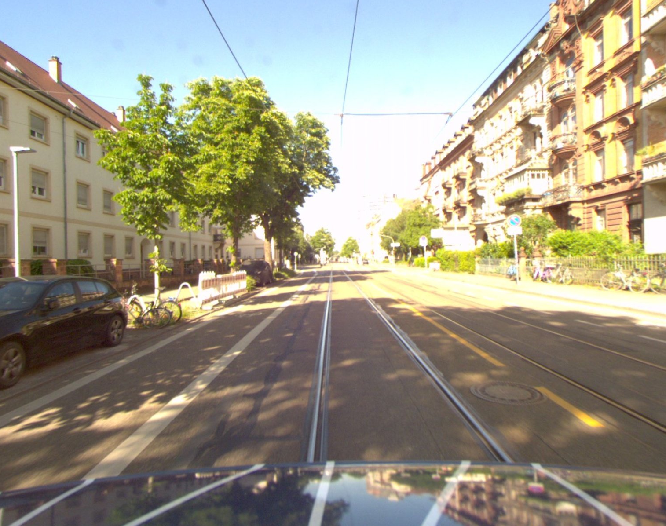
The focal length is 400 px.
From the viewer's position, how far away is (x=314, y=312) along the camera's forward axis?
41.1 ft

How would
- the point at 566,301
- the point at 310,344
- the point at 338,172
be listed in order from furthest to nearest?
the point at 338,172 → the point at 566,301 → the point at 310,344

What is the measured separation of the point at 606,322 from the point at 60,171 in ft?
84.8

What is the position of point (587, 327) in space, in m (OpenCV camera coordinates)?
(5.51, 1.39, 8.71)

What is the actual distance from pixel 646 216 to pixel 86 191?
3227 cm

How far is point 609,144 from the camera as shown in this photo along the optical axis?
24375mm

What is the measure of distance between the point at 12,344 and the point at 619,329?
10.7m

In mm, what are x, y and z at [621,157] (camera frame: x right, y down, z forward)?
(16837, -6180, 23470)

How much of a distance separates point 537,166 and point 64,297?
32.2 metres

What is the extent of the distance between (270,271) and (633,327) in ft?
69.0

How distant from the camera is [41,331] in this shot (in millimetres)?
5946

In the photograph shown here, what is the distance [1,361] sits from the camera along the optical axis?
5181 mm

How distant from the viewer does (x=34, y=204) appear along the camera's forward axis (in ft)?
66.2

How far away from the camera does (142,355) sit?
7759 millimetres

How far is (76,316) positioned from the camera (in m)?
6.74

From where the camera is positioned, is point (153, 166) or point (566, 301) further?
point (566, 301)

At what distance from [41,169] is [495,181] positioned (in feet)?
126

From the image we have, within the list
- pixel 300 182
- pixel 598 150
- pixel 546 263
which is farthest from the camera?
pixel 300 182

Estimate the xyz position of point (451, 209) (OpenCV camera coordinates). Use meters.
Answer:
(16.59, -7.53, 56.49)

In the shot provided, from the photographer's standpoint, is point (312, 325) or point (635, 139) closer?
point (312, 325)

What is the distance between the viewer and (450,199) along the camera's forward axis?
5802 cm

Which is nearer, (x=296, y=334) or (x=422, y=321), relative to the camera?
(x=296, y=334)

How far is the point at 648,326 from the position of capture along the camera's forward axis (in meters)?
8.77
